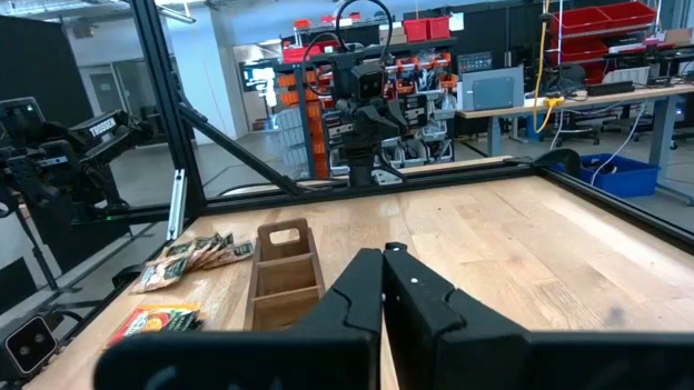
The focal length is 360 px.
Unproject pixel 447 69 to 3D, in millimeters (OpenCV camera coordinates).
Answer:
(631, -788, 2266)

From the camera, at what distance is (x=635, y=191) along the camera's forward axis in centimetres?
247.4

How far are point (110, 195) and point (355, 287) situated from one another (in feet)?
2.970

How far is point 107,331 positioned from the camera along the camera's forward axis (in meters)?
0.419

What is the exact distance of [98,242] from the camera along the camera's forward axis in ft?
9.295

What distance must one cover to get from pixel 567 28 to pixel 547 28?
216 millimetres

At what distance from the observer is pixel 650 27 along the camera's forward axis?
414.8 centimetres

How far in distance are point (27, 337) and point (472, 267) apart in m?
0.490

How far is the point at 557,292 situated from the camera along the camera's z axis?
38.3 cm

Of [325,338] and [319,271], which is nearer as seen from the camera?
[325,338]

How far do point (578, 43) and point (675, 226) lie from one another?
16.002ft

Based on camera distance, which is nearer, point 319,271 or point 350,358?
point 350,358

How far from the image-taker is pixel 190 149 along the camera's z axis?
2.423ft

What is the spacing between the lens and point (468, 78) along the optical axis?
221.6 cm

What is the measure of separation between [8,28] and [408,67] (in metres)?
2.501

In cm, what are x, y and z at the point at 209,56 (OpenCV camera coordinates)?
(-184.1, -186.3, 482.4)

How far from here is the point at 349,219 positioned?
0.653 metres

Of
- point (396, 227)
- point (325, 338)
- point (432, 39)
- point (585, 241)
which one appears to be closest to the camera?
point (325, 338)

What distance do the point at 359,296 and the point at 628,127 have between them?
5095 millimetres

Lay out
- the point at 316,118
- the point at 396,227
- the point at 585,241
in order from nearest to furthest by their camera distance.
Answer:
the point at 585,241
the point at 396,227
the point at 316,118

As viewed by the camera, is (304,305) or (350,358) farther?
(304,305)

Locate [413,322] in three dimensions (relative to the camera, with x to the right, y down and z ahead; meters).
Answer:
(0.013, 0.026, 0.072)

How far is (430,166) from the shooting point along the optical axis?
88.4cm
